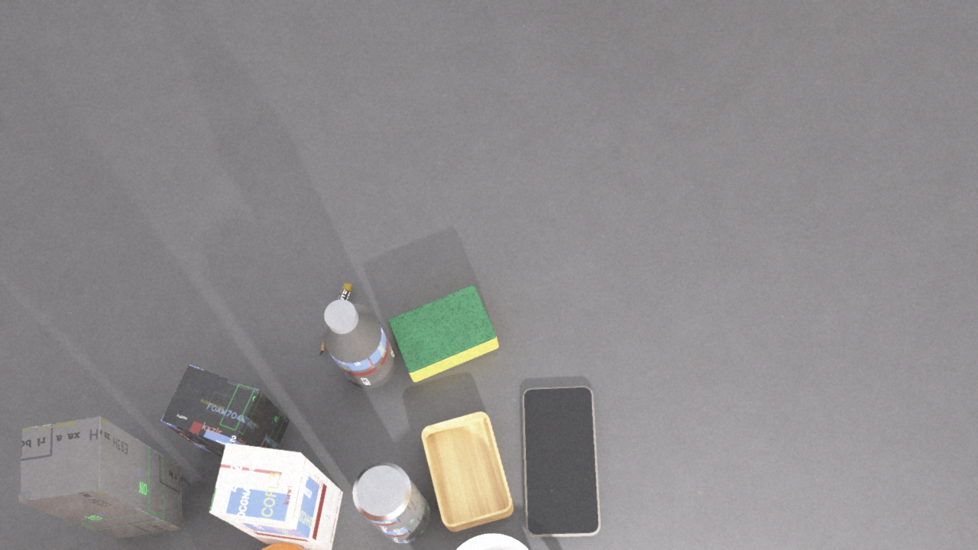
Which is farther away in this picture, the sponge seen at 443,333 or the box seen at 99,478? The sponge
The sponge seen at 443,333 to the tray seen at 467,471, how far? No need to be exact. Approximately 0.14 m
What's the camera depth reading for the spot at 98,522? No need to be exact. Approximately 1.02 m
What is the depth value of the tray seen at 467,471? No need to be exact. Approximately 1.09 m
need distance the box seen at 99,478 to the can seen at 391,502
No need to be exact. Approximately 0.25 m
I want to know how far the spot at 529,409 is from the spot at 851,160. No need to be exact. Approximately 0.45 m
Which one is closer to the lens, the spot at 529,409 or the can seen at 391,502, in this image? The can seen at 391,502
